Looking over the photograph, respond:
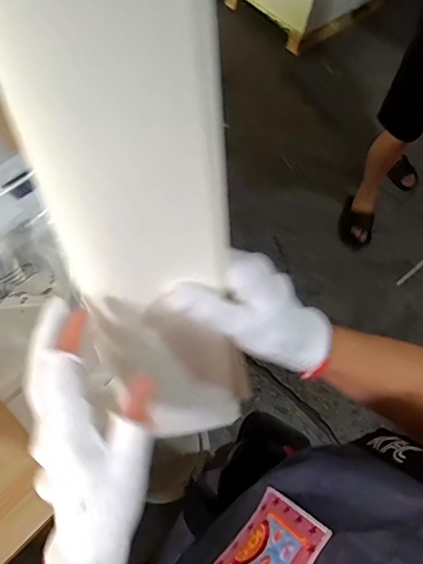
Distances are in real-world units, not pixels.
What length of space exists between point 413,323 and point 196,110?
1697mm

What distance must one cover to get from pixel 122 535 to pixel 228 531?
0.104 meters

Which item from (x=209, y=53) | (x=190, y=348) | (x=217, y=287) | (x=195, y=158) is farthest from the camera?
(x=190, y=348)

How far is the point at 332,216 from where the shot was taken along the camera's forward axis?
188.8cm

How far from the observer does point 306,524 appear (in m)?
0.293

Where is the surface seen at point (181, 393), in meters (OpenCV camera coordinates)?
(-0.028, 0.102, 0.398)

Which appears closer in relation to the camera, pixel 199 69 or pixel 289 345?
pixel 199 69

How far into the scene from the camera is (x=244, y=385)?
42.2 cm

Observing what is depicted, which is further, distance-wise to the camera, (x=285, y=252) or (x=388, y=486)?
(x=285, y=252)

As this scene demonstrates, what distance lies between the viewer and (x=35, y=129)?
25.2 cm

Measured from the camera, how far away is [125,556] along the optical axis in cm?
27.9

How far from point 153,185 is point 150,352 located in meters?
0.152

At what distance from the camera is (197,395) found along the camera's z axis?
15.99 inches

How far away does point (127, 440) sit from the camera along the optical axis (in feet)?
0.902

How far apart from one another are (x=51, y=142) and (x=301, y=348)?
0.233m

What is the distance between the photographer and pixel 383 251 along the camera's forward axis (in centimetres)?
187.7

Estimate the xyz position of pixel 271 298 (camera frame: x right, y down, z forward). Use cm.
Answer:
(4.7, 1.3, 34.1)

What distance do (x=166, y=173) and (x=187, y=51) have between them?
0.070 metres

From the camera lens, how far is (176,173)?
26.2cm

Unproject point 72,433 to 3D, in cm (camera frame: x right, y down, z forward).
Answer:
(-8.8, 9.6, 27.2)

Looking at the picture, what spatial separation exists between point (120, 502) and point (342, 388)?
0.218 meters

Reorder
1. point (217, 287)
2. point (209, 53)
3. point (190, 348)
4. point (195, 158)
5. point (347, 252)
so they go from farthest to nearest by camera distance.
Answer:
point (347, 252) → point (190, 348) → point (217, 287) → point (195, 158) → point (209, 53)

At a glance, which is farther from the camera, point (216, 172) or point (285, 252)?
point (285, 252)
